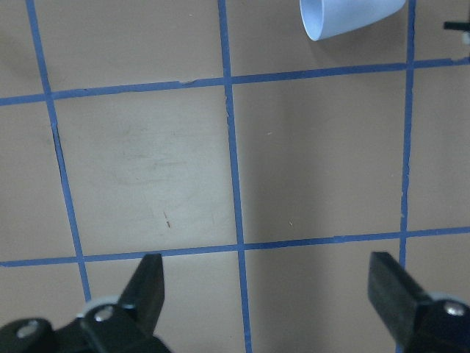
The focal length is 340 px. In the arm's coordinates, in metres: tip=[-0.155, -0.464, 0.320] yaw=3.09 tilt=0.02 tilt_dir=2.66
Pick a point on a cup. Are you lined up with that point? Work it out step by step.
Cup: pixel (327, 18)
Spot straight below the gripper: (249, 153)
Offset right in the picture ≈ 0.080 m
Offset up in the picture ≈ 0.154 m
Picture right, in the arm's axes = (cos(yaw), sin(yaw)) = (cos(3.09), sin(3.09)) = (-0.999, 0.052)
Picture up, in the arm's axes = (-sin(yaw), cos(yaw)) = (-0.052, -0.999)
Move = offset right * picture right + offset up * picture up = 0.080 * (-0.999, 0.052) + 0.154 * (-0.052, -0.999) = (-0.088, -0.150) m
Goal = tip + move = (-0.155, -0.464) + (-0.088, -0.150) = (-0.243, -0.614) m
Length of the move = sqrt((-0.088)^2 + (-0.150)^2) = 0.174 m
Lined up (within 0.02 m)? 0.174 >= 0.02, so no
